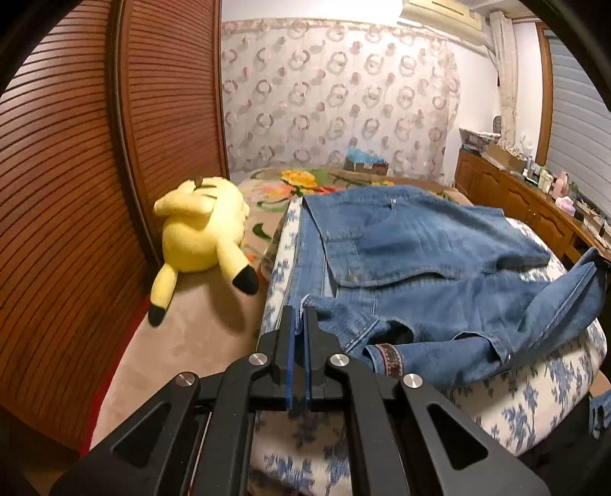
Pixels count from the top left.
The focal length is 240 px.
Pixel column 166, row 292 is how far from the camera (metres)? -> 0.488
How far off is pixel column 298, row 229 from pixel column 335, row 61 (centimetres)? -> 192.2
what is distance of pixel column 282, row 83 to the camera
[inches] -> 62.0
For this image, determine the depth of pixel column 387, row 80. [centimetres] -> 149.7
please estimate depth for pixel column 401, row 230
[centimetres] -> 34.0
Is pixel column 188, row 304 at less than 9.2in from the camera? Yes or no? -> No
